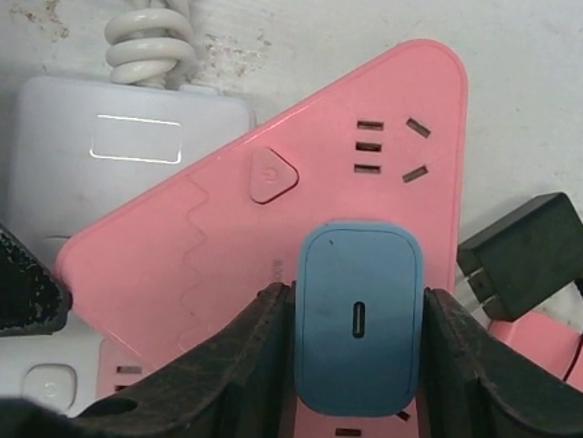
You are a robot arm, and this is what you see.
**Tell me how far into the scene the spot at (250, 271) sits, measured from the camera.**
about 0.173 meters

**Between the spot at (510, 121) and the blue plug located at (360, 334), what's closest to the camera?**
the blue plug located at (360, 334)

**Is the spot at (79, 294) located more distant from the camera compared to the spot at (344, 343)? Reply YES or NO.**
YES

